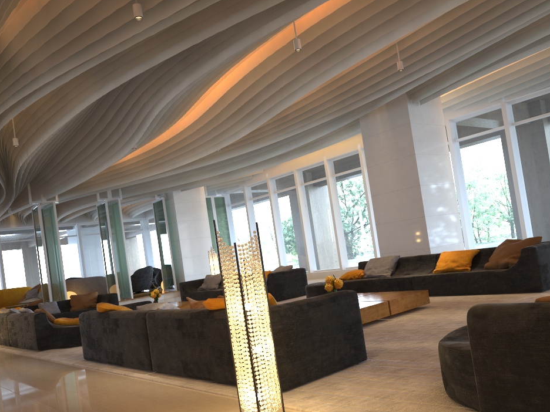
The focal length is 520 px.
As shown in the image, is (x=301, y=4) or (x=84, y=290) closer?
(x=301, y=4)

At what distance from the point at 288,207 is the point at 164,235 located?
4353 mm

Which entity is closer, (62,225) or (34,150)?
(34,150)

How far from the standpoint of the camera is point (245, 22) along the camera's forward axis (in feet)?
20.6

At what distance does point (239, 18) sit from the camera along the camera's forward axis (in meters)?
5.77

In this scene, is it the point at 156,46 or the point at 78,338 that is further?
the point at 78,338

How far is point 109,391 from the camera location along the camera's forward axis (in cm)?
437

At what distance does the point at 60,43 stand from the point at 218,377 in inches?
172

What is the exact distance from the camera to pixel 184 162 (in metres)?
13.2

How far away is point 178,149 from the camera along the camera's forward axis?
12786mm

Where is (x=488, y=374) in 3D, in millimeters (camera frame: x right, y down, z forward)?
(941, 744, 2244)

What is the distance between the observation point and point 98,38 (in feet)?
19.3

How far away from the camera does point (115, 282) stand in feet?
53.2

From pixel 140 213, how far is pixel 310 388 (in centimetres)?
2204

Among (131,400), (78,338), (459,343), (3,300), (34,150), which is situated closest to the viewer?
(459,343)

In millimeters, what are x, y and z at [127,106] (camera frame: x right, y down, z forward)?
(-2513, -1695, 9053)

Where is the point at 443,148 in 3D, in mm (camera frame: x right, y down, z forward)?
(3551, -1200, 10963)

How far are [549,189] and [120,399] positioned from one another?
996 centimetres

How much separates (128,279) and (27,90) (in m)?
10.3

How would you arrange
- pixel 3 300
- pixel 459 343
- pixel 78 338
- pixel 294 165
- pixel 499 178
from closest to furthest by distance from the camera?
pixel 459 343 → pixel 78 338 → pixel 499 178 → pixel 294 165 → pixel 3 300

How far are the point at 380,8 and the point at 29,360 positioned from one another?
21.4 feet

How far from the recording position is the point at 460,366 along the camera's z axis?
262 cm

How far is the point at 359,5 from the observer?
664cm
